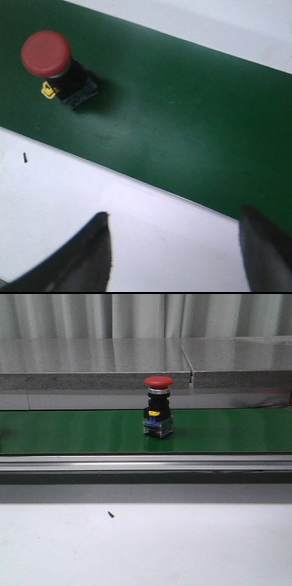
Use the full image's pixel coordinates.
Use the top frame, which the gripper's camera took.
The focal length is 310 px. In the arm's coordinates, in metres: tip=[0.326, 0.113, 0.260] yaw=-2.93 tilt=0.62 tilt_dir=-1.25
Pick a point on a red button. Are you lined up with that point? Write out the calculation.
Red button: at (55, 64)
Spot straight below the gripper: (195, 230)
Error right in the image ≈ -0.092 m
Error up in the image ≈ 0.122 m
Image right, in the arm's axes = (cos(yaw), sin(yaw)) = (cos(-2.93), sin(-2.93)) = (-0.978, -0.210)
Image up, in the arm's axes = (-sin(yaw), cos(yaw)) = (0.210, -0.978)
Move = error right * image right + error up * image up = -0.092 * (-0.978, -0.210) + 0.122 * (0.210, -0.978) = (0.116, -0.100) m
Goal = tip + move = (0.326, 0.113) + (0.116, -0.100) = (0.442, 0.013) m
Distance to move = sqrt(0.116^2 + (-0.100)^2) = 0.153 m
Lined up (within 0.02 m)? 0.153 >= 0.02, so no
